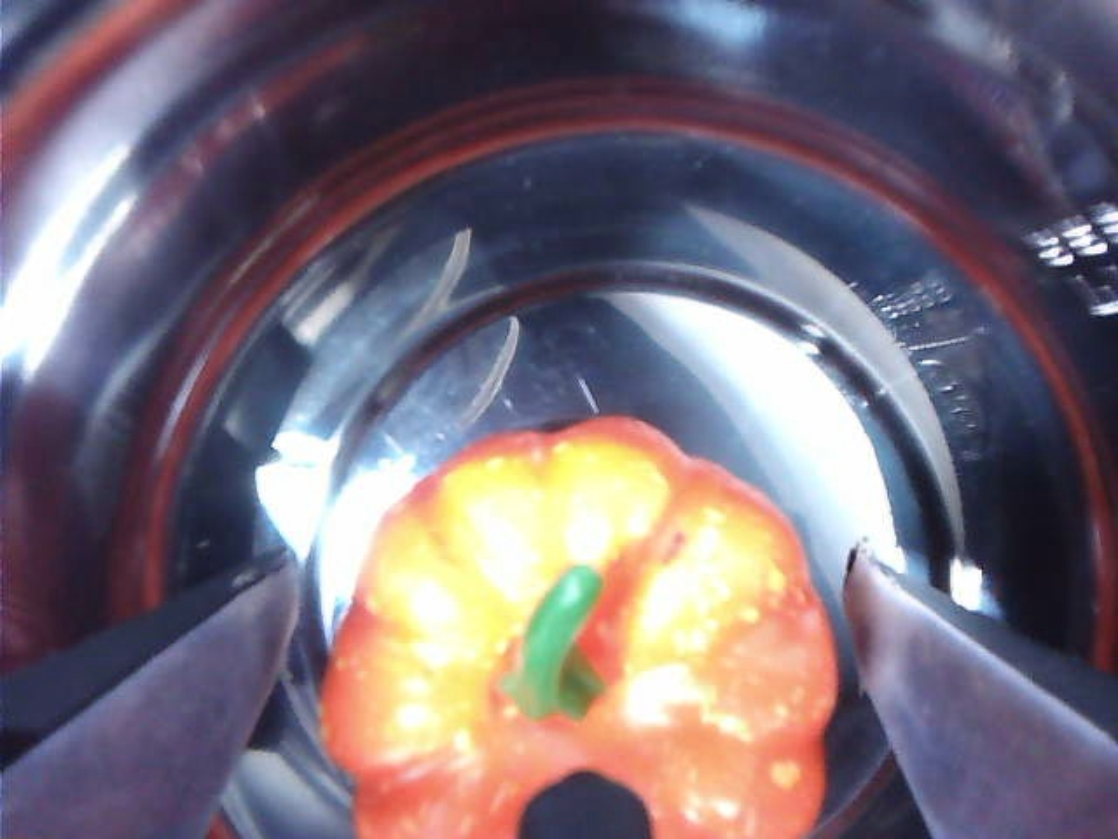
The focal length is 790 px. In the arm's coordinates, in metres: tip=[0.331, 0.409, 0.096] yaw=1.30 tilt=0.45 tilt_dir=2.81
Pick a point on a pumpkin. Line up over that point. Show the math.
Pumpkin: at (594, 647)
Spot straight below the gripper: (572, 569)
Gap right in the picture ≈ 0.002 m
Gap up in the picture ≈ -0.007 m
Picture right, in the arm's axes = (cos(yaw), sin(yaw)) = (cos(1.30), sin(1.30)) = (0.267, 0.964)
Picture up, in the arm's axes = (-sin(yaw), cos(yaw)) = (-0.964, 0.267)
Move = gap right * picture right + gap up * picture up = 0.002 * (0.267, 0.964) + (-0.007) * (-0.964, 0.267) = (0.007, 0.000) m
Target = tip + move = (0.331, 0.409) + (0.007, 0.000) = (0.338, 0.409) m
Length of the move = sqrt(0.007^2 + 0.000^2) = 0.007 m
Lined up to begin with (within 0.02 m)? 0.007 < 0.02, so yes
